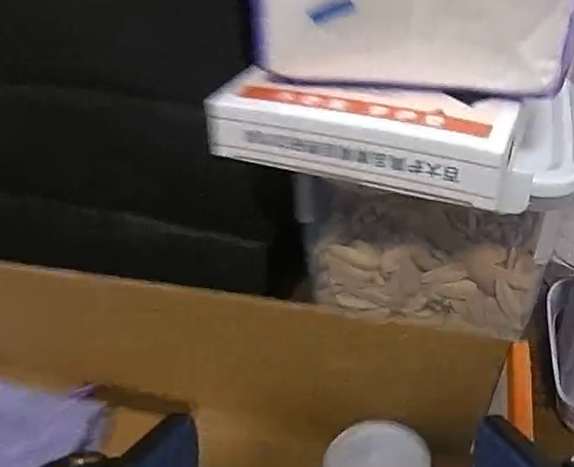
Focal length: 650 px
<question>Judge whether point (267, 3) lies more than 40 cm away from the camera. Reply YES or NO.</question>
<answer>NO</answer>
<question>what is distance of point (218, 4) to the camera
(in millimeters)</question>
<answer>225 mm</answer>
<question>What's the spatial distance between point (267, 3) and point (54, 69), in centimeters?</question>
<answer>12.5 cm</answer>
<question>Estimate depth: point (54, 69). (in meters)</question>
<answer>0.274 m</answer>
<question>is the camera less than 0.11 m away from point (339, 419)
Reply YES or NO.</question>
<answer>NO</answer>
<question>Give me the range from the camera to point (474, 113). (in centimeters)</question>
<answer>19.1 cm</answer>
